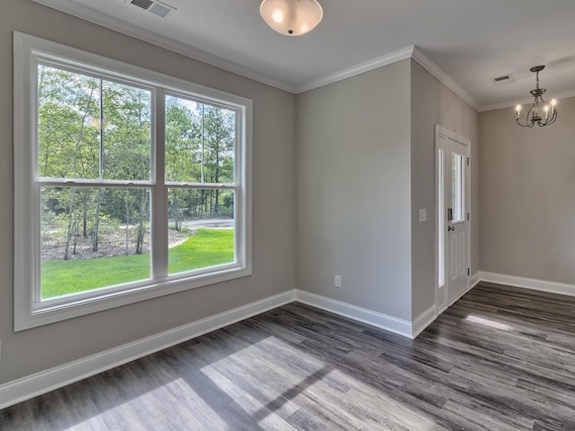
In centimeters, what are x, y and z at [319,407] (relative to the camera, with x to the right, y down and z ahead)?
(21, 124, 194)

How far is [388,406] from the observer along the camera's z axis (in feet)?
6.34

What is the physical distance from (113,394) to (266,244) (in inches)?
78.7

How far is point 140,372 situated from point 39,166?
66.1 inches

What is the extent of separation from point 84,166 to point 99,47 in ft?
2.97

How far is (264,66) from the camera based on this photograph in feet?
10.6

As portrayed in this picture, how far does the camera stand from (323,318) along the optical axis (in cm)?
336

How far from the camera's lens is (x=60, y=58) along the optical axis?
2179 millimetres

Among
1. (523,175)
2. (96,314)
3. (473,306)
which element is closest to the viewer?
(96,314)

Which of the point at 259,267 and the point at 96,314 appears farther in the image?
the point at 259,267

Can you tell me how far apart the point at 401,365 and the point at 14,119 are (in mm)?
3255

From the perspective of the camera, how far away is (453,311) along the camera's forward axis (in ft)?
11.5

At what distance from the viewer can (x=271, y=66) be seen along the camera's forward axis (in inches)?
127

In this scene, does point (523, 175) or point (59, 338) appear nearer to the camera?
point (59, 338)

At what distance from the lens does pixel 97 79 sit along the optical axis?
240 cm

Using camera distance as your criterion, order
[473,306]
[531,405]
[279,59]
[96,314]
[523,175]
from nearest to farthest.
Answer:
[531,405] → [96,314] → [279,59] → [473,306] → [523,175]

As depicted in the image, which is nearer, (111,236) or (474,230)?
(111,236)

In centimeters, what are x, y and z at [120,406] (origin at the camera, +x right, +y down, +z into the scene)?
(-107, 123, 198)

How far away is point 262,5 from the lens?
1733 mm

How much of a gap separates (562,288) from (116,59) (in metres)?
5.83

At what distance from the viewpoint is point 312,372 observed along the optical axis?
2321 mm

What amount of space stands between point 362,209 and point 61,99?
9.07ft

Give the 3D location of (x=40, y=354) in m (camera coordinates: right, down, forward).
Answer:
(-1.69, 0.96, 2.13)
